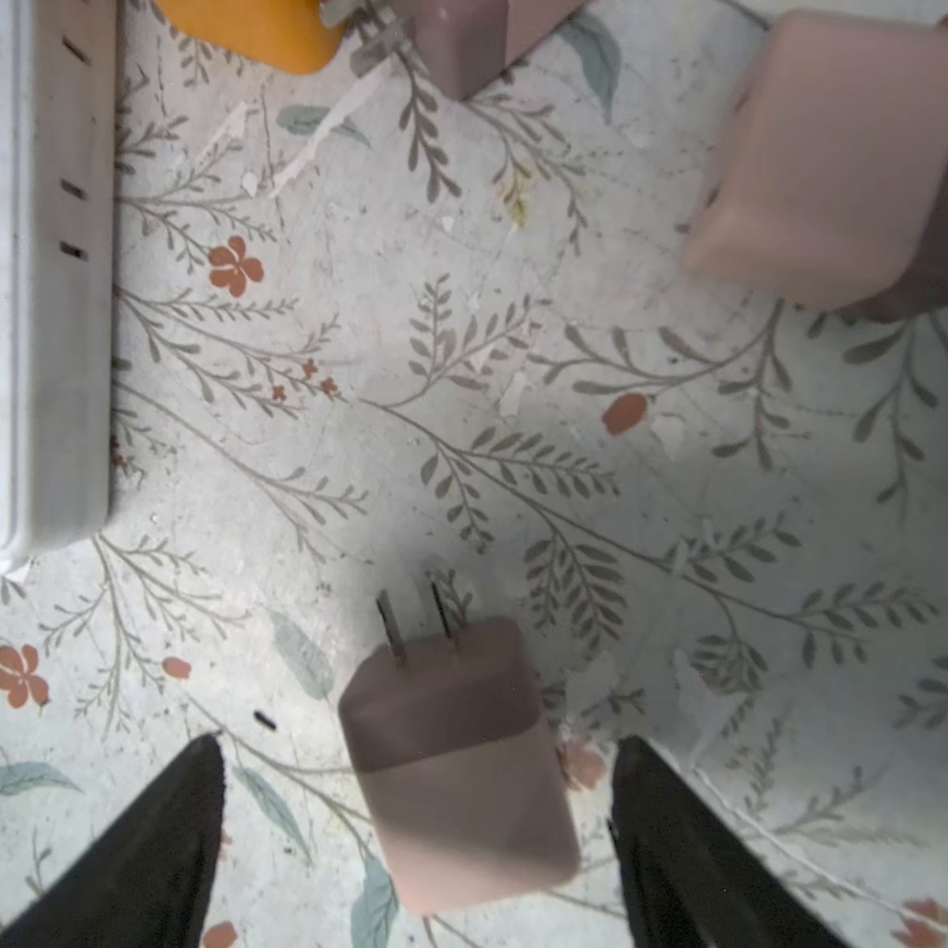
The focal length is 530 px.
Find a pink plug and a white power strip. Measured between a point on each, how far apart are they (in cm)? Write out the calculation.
Pink plug: at (459, 771), depth ≈ 10.9 cm
White power strip: at (50, 329), depth ≈ 12.0 cm
Difference in the image plane ≈ 12.6 cm
Depth difference = 12.0 - 10.9 = 1.1 cm
Distance = √(difference in the image plane² + depth difference²) = √(12.6² + 1.1²) = 12.6 cm
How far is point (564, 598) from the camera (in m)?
0.130
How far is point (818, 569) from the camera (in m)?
0.121
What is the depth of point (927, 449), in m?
0.117
